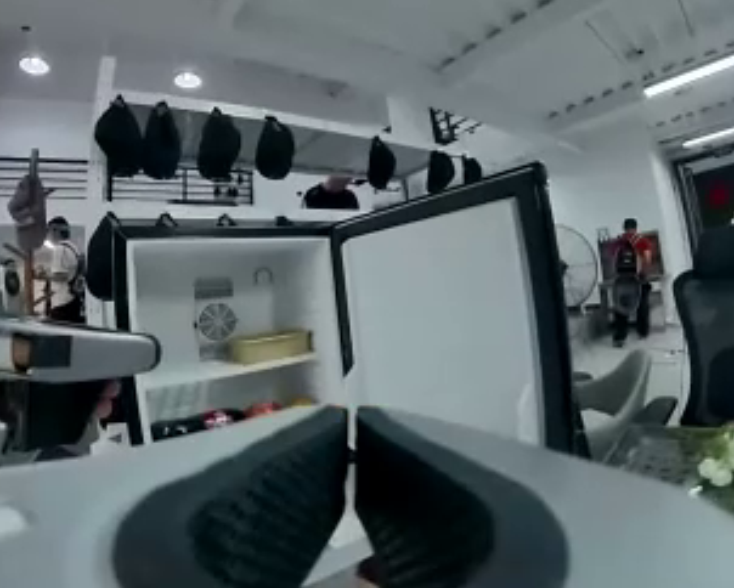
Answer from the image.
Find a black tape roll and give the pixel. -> This photo doesn't show any black tape roll.
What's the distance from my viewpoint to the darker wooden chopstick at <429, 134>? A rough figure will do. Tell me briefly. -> I don't see any darker wooden chopstick in this image.
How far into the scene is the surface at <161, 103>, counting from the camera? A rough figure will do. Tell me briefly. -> 108 centimeters or so.
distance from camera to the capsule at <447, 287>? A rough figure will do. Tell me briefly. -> I'd need a view that shows the capsule, and this one doesn't.
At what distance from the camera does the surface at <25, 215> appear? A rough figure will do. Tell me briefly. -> Maybe 97 centimeters.
